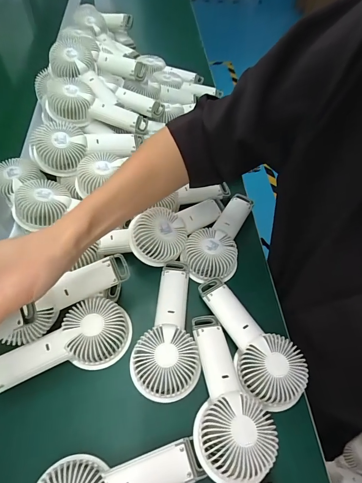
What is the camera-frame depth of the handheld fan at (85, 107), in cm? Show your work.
Edge pixels: (45, 98), (147, 124)
Real size parallel to the image plane ~ 19.7 cm
Size in pixels = sqrt((147 - 45)**2 + (124 - 98)**2) = 105 px
Focal length ~ 300 px
Depth = focal length * real size / size in pixels = 300 * 19.7 / 105 = 56.3 cm
